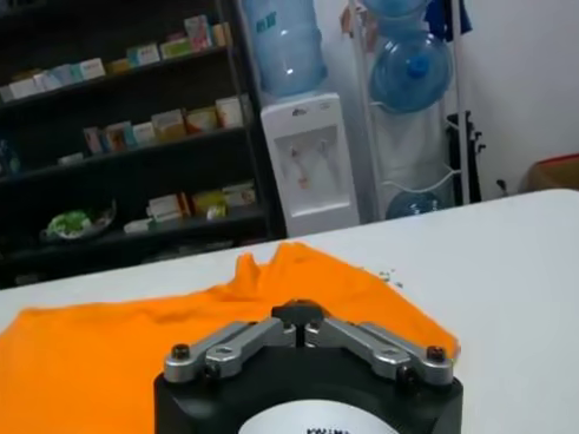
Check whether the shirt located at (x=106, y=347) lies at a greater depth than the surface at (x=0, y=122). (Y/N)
N

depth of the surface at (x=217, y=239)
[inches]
79.0

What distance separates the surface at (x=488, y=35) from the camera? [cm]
164.5

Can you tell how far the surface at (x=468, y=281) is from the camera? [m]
0.403

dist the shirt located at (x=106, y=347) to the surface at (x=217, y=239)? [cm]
158.7

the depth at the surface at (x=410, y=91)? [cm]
133.3

